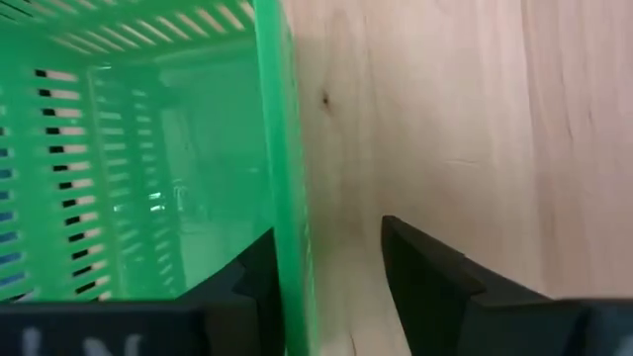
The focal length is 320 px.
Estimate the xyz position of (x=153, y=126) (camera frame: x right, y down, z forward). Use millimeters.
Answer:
(-70, -22, 134)

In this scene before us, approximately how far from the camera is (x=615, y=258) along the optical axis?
0.099m

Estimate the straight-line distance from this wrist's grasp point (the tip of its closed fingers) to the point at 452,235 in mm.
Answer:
36

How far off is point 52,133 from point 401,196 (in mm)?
136

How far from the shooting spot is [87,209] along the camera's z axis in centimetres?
13.1

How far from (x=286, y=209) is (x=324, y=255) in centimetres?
6.1

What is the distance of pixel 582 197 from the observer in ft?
0.325

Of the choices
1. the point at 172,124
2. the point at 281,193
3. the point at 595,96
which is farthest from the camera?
the point at 172,124

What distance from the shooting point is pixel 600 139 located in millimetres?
96

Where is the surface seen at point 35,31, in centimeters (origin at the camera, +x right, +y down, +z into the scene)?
(-9.7, -5.0, 10.7)

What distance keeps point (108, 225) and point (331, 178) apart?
100mm

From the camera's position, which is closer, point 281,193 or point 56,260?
point 281,193

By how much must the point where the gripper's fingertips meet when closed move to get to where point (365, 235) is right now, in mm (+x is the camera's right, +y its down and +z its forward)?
(7, 3, 9)

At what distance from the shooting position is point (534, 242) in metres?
0.105

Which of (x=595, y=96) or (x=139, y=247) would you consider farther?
(x=139, y=247)

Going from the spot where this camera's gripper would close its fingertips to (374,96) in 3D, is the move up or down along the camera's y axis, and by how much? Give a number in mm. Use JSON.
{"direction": "up", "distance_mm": 47}

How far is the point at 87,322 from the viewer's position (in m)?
0.033

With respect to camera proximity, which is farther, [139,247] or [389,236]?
[139,247]

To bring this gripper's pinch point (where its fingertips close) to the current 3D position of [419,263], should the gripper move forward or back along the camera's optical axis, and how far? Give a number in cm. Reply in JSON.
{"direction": "back", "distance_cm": 3.3}

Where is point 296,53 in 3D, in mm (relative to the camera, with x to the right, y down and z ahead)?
(-8, -46, 117)

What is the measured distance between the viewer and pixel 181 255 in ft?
0.454

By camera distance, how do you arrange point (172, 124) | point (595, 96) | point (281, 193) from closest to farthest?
point (281, 193), point (595, 96), point (172, 124)

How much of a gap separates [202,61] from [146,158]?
0.157ft

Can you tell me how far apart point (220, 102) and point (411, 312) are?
102mm

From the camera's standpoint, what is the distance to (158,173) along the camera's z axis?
136 mm

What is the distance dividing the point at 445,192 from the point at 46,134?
14.9cm

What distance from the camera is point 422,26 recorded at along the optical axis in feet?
0.344
